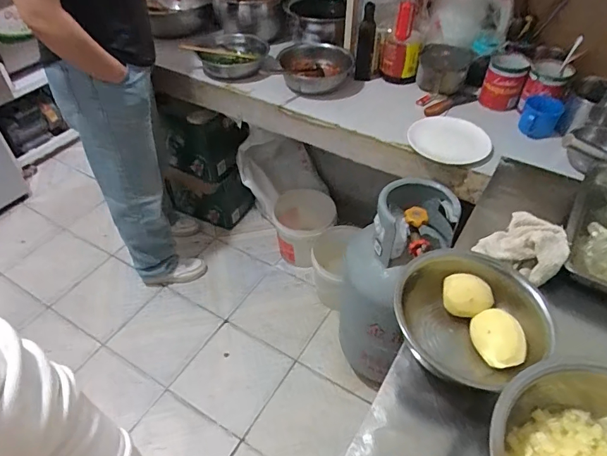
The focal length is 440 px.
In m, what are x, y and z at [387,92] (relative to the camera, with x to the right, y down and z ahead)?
(0.242, -0.392, 1.276)

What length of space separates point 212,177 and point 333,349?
856mm

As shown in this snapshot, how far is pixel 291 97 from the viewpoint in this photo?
1245 mm

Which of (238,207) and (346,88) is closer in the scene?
(346,88)

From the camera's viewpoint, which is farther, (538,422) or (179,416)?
(179,416)

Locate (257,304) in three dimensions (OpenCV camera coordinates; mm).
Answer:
(-173, 289, 1665)

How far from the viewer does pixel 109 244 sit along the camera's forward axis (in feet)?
6.22

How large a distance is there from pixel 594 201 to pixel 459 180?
0.952 feet

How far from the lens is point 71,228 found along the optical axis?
1960 mm

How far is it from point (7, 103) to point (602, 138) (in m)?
2.31

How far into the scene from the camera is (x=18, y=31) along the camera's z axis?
1.60 m

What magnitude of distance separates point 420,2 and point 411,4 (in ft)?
0.08

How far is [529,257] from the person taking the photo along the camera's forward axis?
718mm

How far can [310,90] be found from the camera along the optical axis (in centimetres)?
123.0

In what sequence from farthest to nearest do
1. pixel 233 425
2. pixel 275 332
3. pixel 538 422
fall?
pixel 275 332, pixel 233 425, pixel 538 422

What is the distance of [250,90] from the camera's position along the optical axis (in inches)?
50.21

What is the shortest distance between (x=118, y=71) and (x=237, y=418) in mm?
1054

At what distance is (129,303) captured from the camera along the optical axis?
5.799 feet

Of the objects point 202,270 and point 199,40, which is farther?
point 202,270

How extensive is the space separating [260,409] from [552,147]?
112.1cm

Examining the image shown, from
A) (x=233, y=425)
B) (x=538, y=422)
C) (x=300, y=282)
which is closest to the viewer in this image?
(x=538, y=422)

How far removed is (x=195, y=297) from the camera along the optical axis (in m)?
1.69

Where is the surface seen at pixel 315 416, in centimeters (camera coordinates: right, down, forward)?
(3.6, 58.3, 137.0)
